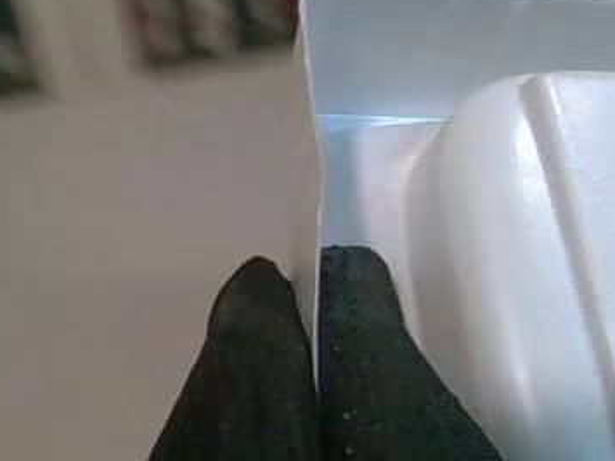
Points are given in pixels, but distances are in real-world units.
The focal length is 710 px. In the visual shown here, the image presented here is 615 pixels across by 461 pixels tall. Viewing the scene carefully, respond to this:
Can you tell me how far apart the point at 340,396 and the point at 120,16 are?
0.93m

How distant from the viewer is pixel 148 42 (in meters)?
0.97

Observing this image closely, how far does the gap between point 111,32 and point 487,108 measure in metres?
0.89

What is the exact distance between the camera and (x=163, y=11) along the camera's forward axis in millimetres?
965

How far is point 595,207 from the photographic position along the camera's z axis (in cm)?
9.8

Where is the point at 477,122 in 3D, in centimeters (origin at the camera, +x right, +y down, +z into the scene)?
(2.4, -1.5, 10.5)

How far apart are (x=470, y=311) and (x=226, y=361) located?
0.129 feet

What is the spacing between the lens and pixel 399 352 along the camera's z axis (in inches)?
2.81

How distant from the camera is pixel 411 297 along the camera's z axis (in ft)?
0.35

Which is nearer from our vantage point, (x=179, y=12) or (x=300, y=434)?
(x=300, y=434)

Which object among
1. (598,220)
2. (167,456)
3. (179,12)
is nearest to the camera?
(167,456)

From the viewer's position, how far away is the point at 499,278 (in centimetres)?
9.4

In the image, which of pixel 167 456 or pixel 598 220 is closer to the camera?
pixel 167 456

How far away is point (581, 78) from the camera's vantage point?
10.7 cm

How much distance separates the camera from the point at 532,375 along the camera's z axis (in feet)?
0.29

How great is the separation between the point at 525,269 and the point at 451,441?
0.120 feet

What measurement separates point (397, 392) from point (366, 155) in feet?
0.22

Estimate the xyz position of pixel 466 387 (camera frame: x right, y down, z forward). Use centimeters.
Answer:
(2.0, 2.0, 9.3)

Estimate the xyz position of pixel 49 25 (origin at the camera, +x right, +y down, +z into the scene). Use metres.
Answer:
(-0.335, -0.267, 0.893)

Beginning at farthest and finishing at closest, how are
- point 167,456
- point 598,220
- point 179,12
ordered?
point 179,12
point 598,220
point 167,456

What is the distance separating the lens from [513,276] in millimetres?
93

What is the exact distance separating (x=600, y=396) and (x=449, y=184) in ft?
0.11
